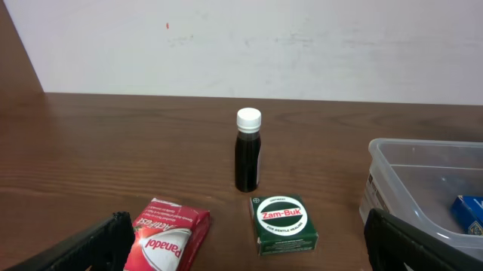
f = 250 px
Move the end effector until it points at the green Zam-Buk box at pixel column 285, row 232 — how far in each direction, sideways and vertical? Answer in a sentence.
Go 45 mm right and 133 mm down.
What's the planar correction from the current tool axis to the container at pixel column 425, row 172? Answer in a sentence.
You'd move 214 mm right and 91 mm down.
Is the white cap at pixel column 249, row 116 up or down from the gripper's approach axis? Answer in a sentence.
Go down.
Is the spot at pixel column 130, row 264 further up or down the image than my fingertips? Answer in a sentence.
The spot at pixel column 130, row 264 is further down in the image.
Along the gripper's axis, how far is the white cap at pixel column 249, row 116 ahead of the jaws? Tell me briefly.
Roughly 200 mm.
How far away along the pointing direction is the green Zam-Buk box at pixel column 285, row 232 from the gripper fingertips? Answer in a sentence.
It's 116 mm.
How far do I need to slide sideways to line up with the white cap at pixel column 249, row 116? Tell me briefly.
Something like 8 mm right.
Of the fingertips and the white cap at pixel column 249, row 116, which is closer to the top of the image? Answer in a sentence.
The white cap at pixel column 249, row 116 is closer to the top edge than the fingertips.
